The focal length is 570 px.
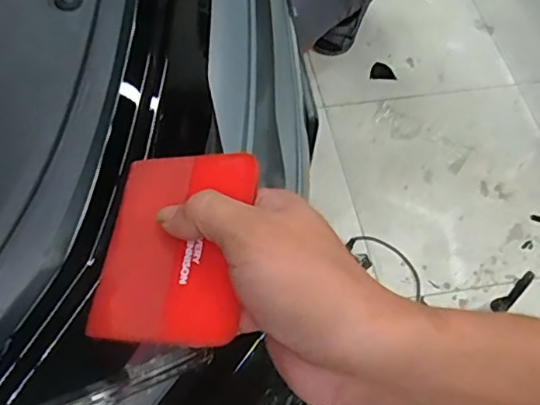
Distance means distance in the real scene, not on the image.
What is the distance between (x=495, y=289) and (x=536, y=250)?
17.1 centimetres

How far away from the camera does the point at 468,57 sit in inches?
70.93

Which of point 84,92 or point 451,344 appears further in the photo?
point 84,92

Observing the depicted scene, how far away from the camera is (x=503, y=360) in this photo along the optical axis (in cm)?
23.7

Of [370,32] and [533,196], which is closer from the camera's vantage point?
[533,196]

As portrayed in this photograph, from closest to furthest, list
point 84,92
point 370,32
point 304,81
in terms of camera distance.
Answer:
point 84,92
point 304,81
point 370,32

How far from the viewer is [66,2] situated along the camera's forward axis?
1.194ft

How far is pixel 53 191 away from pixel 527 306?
133.7 cm

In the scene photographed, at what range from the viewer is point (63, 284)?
283 millimetres

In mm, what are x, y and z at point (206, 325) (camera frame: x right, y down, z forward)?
(-29, 56, 257)

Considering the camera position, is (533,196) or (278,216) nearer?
(278,216)

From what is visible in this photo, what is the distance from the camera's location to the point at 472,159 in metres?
1.63

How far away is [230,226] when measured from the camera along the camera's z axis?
0.812 ft

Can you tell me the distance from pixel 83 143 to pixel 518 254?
140.3 centimetres

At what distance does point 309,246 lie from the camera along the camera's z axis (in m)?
0.25

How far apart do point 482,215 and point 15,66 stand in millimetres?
1404

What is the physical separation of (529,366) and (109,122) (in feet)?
0.82

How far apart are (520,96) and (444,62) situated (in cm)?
23.8

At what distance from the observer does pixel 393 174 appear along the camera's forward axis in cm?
156.8

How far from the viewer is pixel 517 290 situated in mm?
1154

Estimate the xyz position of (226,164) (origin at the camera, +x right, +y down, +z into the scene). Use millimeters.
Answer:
(-23, -20, 298)

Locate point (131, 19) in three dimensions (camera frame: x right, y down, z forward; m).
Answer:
(-0.092, -0.122, 0.374)

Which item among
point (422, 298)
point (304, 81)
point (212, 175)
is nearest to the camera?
point (212, 175)
